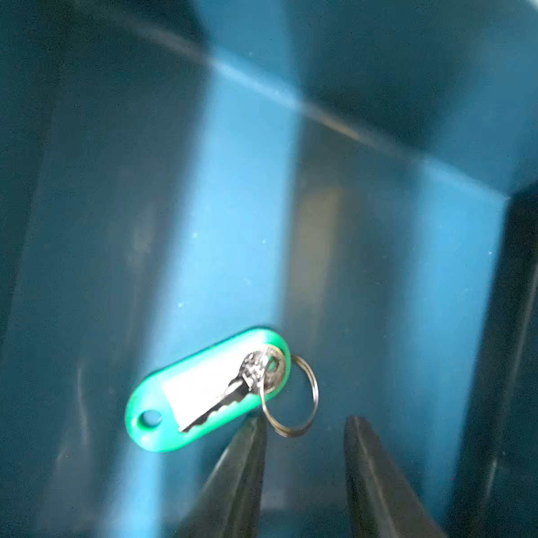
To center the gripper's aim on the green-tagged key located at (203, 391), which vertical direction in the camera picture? up
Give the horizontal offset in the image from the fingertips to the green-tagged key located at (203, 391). 2.7 cm left
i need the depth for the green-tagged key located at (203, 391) ~8.6 cm
